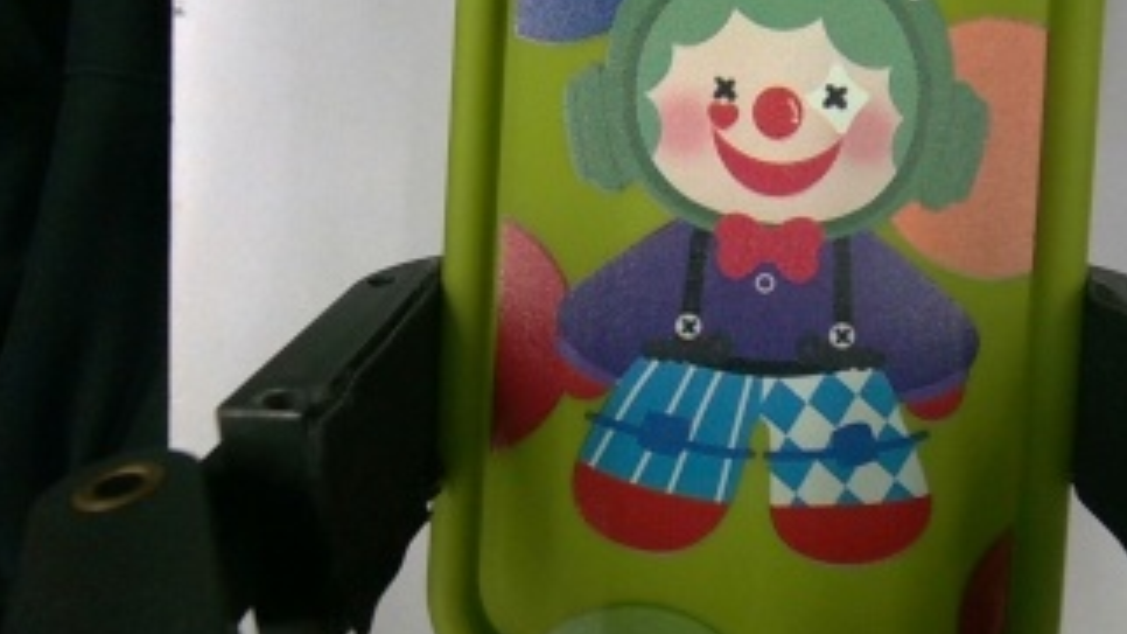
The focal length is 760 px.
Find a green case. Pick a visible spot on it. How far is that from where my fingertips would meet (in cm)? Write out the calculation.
Where the fingertips would meet: pixel (733, 286), depth: about 11.2 cm
Green case: pixel (771, 113), depth: about 7.6 cm
Ahead = object depth - fingertip depth = 7.6 - 11.2 = -3.6 cm
Right of the fingertips: about 0.1 cm
Down from the fingertips: about -1.9 cm
Distance = sqrt(ahead^2 + right^2 + down^2) = sqrt((-3.6)^2 + 0.1^2 + (-1.9)^2) = 4.1 cm
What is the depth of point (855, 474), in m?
0.077
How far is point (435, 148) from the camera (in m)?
0.178
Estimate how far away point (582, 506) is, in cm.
7.8
